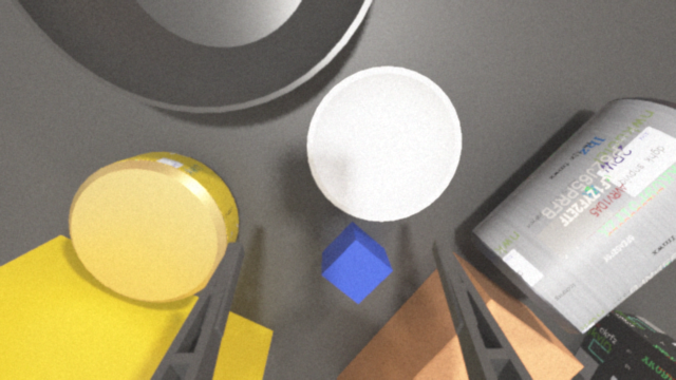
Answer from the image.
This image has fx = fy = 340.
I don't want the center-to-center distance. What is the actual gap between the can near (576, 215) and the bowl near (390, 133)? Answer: 29 mm
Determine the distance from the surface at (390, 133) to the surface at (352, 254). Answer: 76 mm
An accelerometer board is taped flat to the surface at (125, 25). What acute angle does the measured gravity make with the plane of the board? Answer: 50 deg
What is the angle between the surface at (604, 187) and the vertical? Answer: 41 deg
